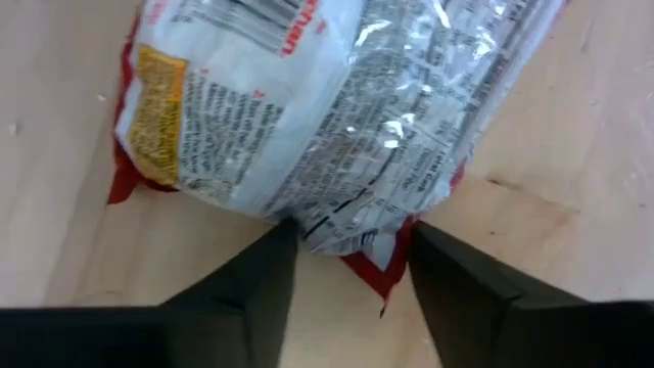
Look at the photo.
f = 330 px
[request] How much distance separates the camera from the surface at column 329, row 196, in cm?
[reply] 8.3 centimeters
[request] How far back from the lens is the surface at column 119, row 193, in cm?
[reply] 9.7 centimeters
[request] What's the straight distance from the surface at column 329, row 196 over to the surface at column 366, row 38, in cm?
[reply] 3.7 centimeters
[request] What is the distance between the surface at column 158, row 128 and the surface at column 61, row 182, measured point to point, in cm?
[reply] 4.8 centimeters
[request] Camera-to-surface at column 60, row 258 range, in cm?
[reply] 9.7 centimeters
[request] The surface at column 61, row 182 or the surface at column 158, row 128: which one is nearer the camera?
[reply] the surface at column 158, row 128
[request] In this image, is the surface at column 366, row 38 over 10 centimeters away from the camera?
[reply] no
